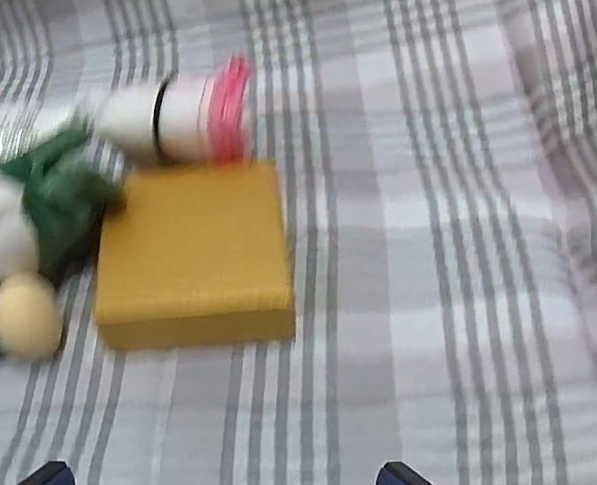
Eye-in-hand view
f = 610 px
what depth is the spot at [579, 409] at
Around 22.8 cm.

Can you measure the spot at [238, 463] to the spot at [77, 353]?
roughly 9.4 cm

Need the closer of the spot at [77, 353] and the spot at [238, 463] to the camera.
The spot at [238, 463] is closer.

What's the z-distance of the spot at [84, 433] from the camera?
About 23.3 cm from the camera.

